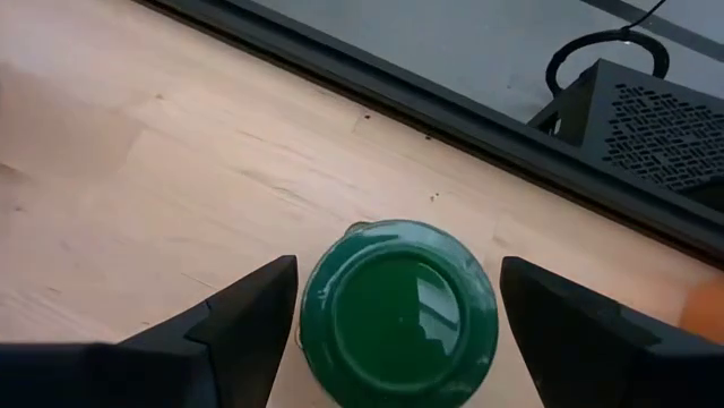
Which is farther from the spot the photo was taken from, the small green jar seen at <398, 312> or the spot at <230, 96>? The spot at <230, 96>
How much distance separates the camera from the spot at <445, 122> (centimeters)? 19.2 centimetres
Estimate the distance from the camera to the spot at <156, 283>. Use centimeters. 18.0 centimetres
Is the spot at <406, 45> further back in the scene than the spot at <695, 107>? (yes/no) Yes
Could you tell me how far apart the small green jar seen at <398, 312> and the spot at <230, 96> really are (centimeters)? 16.8 centimetres
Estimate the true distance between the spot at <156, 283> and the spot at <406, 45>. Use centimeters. 115.6 centimetres
